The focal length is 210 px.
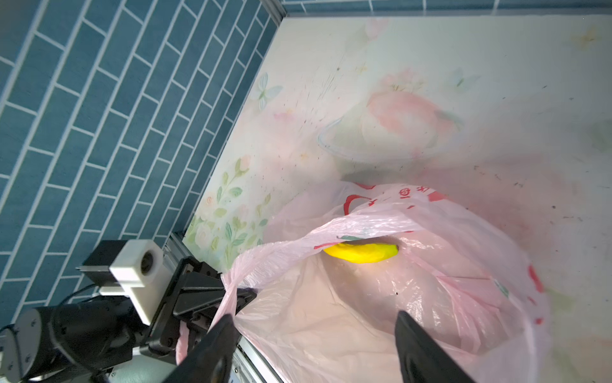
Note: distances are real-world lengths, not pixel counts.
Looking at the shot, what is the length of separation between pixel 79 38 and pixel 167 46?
0.152 metres

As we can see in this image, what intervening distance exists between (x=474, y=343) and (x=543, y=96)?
35.5 cm

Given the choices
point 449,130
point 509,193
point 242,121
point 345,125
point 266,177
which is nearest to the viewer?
point 509,193

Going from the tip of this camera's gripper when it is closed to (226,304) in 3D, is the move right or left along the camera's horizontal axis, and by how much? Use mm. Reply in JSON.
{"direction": "left", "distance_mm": 70}

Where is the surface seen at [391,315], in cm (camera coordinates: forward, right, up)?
(35.1, 13.8, -18.0)

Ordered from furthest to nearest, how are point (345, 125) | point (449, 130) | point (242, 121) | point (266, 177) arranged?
point (242, 121), point (266, 177), point (345, 125), point (449, 130)

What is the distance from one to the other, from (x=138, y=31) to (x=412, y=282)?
2.349 feet

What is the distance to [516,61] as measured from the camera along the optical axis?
1.159ft

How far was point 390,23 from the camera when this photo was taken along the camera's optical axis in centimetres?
48.2

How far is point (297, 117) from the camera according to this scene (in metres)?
0.549

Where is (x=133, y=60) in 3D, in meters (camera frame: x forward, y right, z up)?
(0.475, -0.386, 0.281)

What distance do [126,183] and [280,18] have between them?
63.1 centimetres

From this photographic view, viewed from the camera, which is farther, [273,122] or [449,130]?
[273,122]

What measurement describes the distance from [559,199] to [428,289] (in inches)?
8.12

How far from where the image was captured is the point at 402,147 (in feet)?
1.338

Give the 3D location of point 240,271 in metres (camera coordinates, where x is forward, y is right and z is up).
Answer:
(0.222, -0.069, -0.072)

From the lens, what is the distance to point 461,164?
1.165 ft

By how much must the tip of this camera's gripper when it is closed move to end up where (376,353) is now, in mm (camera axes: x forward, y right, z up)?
(246, 109, -181)

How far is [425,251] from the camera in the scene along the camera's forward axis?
0.347 meters

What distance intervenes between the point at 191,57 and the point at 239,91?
154mm

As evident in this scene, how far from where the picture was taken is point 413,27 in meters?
0.455

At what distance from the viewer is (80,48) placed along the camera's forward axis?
41.5 centimetres

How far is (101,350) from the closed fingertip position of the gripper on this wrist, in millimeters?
255

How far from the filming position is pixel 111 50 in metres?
0.445

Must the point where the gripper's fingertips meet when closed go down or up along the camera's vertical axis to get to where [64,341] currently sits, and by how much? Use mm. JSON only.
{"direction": "down", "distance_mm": 69}

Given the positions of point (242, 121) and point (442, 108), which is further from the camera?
point (242, 121)

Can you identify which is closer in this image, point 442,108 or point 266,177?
point 442,108
